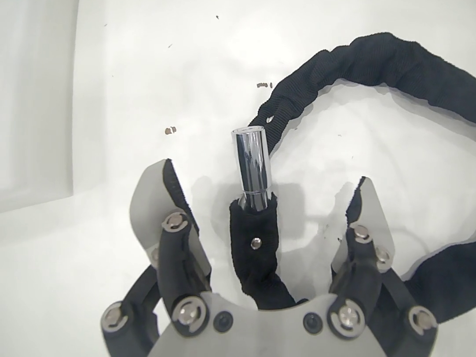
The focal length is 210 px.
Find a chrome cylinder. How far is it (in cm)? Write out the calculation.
Location: (252, 167)
Endpoints: (239, 171), (269, 165)
Size in pixels = sqrt((269 - 239)^2 + (171 - 165)^2) = 31 px
Real size: about 1.6 cm
Depth = focal length * real size / size in pixels = 210 * 1.6 / 31 = 10.8 cm
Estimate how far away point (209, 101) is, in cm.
16.4
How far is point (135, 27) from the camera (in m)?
0.183
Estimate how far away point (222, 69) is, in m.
0.167
